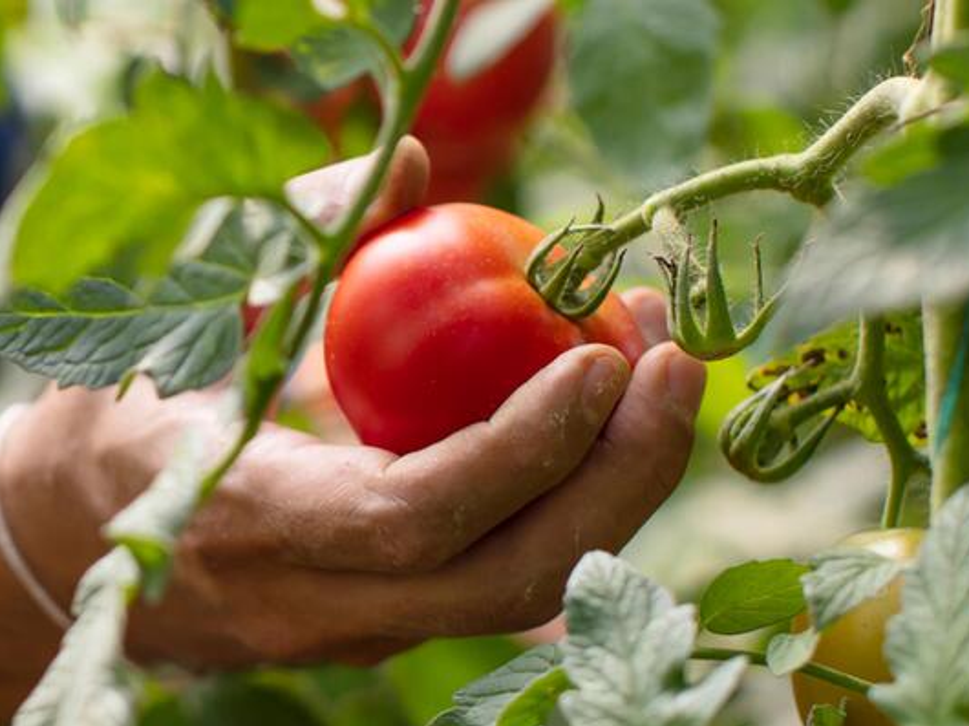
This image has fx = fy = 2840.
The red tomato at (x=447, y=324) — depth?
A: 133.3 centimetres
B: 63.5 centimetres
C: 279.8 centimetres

B: 63.5 centimetres

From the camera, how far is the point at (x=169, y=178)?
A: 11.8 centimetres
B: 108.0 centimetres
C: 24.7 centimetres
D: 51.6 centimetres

D: 51.6 centimetres

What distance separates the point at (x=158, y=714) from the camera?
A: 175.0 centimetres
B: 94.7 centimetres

B: 94.7 centimetres

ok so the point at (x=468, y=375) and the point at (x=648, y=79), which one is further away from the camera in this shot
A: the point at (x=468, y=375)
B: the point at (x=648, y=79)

B: the point at (x=648, y=79)

